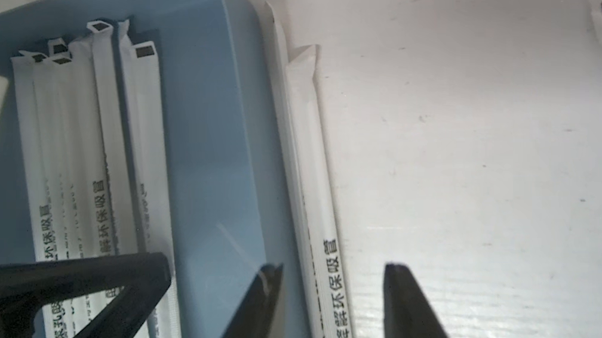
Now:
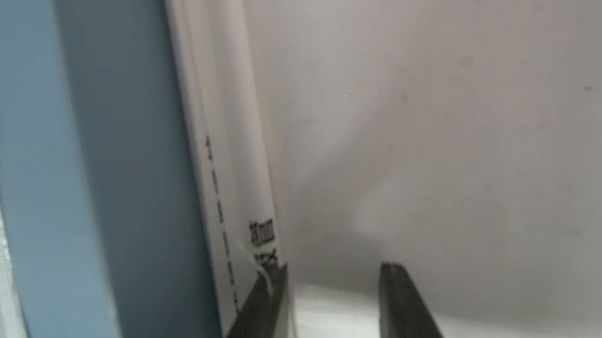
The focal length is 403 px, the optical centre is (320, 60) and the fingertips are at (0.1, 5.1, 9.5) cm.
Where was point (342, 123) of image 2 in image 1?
[365, 186]
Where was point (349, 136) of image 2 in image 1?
[369, 195]
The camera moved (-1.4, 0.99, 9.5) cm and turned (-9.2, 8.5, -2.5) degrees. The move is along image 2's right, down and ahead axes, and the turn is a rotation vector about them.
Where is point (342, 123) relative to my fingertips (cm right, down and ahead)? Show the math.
Match in image 1: (365, 186)
Lens distortion: small
Corrected for the turn = (365, 186) rotated by (9.2, -8.5, 2.5) degrees = (300, 118)
Disparity in x = 300 - 342 = -42 px
Pixels from centre = 300 - 320 = -20 px
Depth = (focal length * move right - pixels from centre * move ahead) / disparity = (403 * (-1.4) - (-20) * 9.5) / (-42) = (-564.2 - (-190)) / (-42) = -374.2 / (-42) = 8.9 cm
Right of the camera = (x - centre x) * depth / focal length = (342 - 320) * 8.9 / 403 = 0.5 cm
Down from the camera = (y - centre y) * depth / focal length = (123 - 60) * 8.9 / 403 = 1.4 cm
From the fingertips = (right, down, depth) - fingertips = (0.5, 1.4, 8.9) - (0.1, 5.1, 9.5) = (0.4, -3.7, -0.6) cm
Between the fingers? no
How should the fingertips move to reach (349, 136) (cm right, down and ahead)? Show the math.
Match in image 1: (369, 195)
Lens distortion: small
Corrected for the turn = (369, 195) rotated by (9.2, -8.5, 2.5) degrees = (304, 126)
Disparity in x = 304 - 349 = -45 px
Pixels from centre = 304 - 320 = -16 px
Depth = (focal length * move right - pixels from centre * move ahead) / disparity = (403 * (-1.4) - (-16) * 9.5) / (-45) = (-564.2 - (-152)) / (-45) = -412.2 / (-45) = 9.2 cm
Right of the camera = (x - centre x) * depth / focal length = (349 - 320) * 9.2 / 403 = 0.7 cm
Down from the camera = (y - centre y) * depth / focal length = (136 - 60) * 9.2 / 403 = 1.7 cm
From the fingertips = (right, down, depth) - fingertips = (0.7, 1.7, 9.2) - (0.1, 5.1, 9.5) = (0.6, -3.4, -0.3) cm
Between the fingers? no
